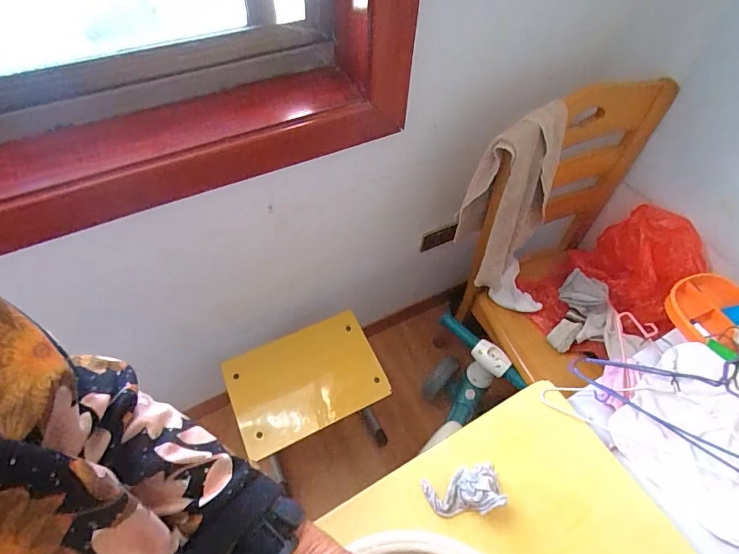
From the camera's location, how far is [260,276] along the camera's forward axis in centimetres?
93.9

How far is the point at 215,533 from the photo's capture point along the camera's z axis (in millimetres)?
311

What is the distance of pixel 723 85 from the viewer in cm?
79.4

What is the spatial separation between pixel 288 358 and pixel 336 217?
1.173ft

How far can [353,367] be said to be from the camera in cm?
100.8

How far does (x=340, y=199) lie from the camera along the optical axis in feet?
2.877

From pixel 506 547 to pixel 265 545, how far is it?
1.184ft

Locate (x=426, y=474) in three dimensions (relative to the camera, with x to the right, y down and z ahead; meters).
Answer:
(0.077, 0.267, 0.575)

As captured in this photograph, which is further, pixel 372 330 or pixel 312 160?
pixel 372 330

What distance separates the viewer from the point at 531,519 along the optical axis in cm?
55.1

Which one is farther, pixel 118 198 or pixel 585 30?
pixel 585 30

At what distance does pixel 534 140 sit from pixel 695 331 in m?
0.425

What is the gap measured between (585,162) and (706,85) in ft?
0.769

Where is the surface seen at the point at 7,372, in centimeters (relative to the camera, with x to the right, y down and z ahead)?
(-19.3, 5.1, 22.7)

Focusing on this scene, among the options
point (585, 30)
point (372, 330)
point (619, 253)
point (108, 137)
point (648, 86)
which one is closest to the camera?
point (108, 137)

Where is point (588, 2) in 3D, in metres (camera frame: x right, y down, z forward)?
(0.322, -0.403, 0.623)

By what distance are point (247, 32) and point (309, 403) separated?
2.377ft

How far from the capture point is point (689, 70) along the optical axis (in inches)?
31.00

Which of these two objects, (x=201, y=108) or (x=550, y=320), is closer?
(x=201, y=108)

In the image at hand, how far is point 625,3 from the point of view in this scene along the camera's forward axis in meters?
0.635

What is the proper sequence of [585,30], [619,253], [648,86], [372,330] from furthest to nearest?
[372,330] > [619,253] > [648,86] > [585,30]

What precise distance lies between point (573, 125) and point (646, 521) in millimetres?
659

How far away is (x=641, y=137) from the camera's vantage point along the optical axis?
2.977ft
